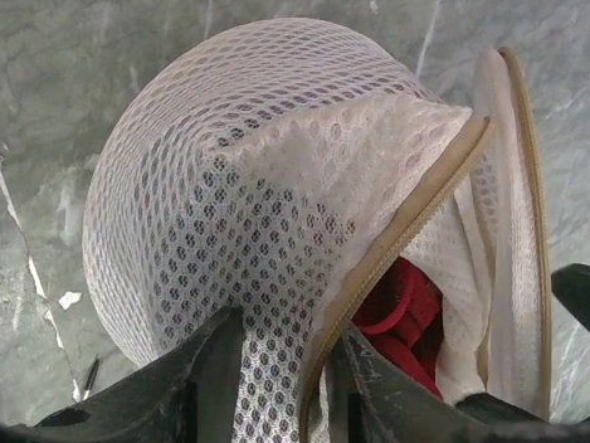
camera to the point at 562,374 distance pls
approx. 41.2 centimeters
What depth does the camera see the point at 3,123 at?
approx. 18.9 centimeters
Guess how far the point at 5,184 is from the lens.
approx. 19.5 centimeters
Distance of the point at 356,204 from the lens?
approx. 12.5 centimeters
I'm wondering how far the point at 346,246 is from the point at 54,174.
approx. 12.8 centimeters
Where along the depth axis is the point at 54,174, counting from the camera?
approx. 20.1 centimeters
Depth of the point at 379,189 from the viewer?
approx. 12.5 centimeters
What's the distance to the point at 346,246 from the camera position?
approx. 12.3 centimeters
